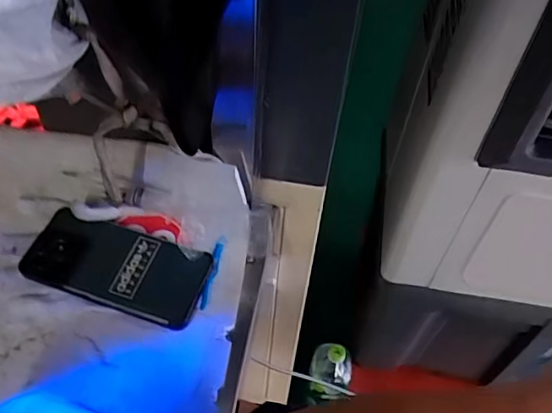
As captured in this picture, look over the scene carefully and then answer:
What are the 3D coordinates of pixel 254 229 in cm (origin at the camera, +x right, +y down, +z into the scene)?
(-1.9, 2.0, 46.9)

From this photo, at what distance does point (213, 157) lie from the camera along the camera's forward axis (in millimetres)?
477

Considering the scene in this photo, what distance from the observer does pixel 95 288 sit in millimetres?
476

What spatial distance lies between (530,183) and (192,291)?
394mm

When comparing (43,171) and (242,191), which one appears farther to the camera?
(43,171)

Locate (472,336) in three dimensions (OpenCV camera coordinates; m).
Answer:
(0.355, 0.236, 0.955)

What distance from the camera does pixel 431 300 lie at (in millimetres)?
811

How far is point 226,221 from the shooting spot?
1.617 feet

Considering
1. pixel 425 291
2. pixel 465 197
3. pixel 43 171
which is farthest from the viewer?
pixel 425 291

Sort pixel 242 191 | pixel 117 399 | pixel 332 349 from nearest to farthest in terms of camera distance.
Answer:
pixel 117 399
pixel 242 191
pixel 332 349

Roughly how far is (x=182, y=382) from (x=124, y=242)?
0.14 meters

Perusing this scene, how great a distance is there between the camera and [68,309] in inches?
18.58

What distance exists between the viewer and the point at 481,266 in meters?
0.73

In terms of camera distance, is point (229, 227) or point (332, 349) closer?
point (229, 227)

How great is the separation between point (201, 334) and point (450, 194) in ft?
1.12

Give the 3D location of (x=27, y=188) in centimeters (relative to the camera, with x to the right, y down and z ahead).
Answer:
(-24.8, -1.8, 52.9)

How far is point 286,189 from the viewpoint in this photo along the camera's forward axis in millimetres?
555

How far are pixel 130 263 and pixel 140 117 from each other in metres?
0.15

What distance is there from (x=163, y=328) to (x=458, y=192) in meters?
0.37

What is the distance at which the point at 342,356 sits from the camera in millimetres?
1003

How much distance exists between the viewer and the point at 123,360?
0.45m

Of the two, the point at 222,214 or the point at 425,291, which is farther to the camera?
the point at 425,291

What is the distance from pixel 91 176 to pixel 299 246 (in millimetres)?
251
